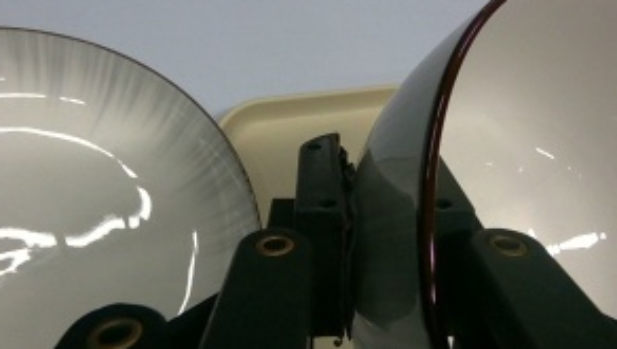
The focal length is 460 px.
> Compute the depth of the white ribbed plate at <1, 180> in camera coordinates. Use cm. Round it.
18
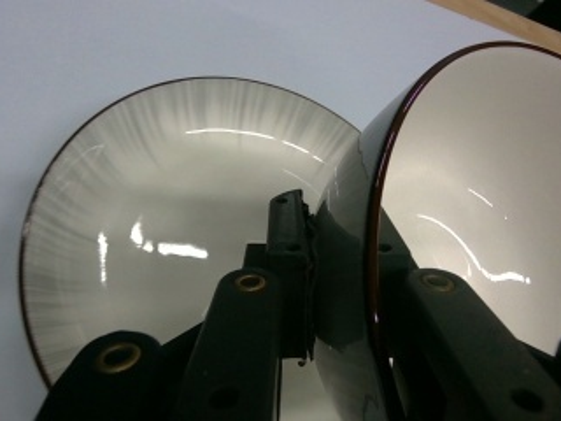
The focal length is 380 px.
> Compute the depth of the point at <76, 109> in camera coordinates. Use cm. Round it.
19
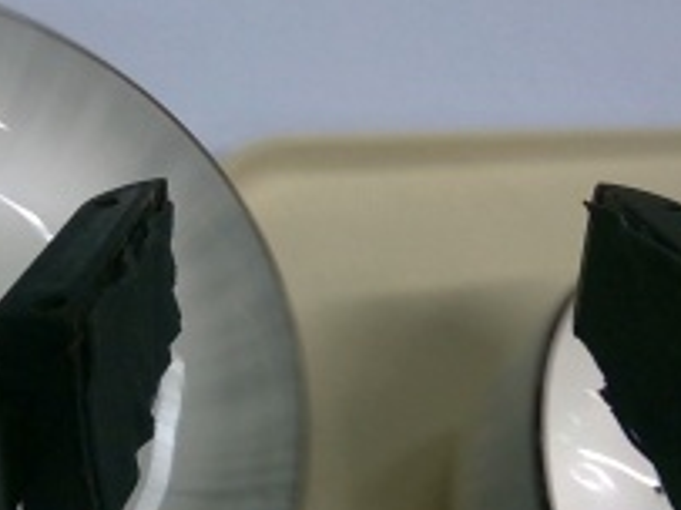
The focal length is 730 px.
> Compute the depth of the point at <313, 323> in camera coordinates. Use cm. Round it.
19
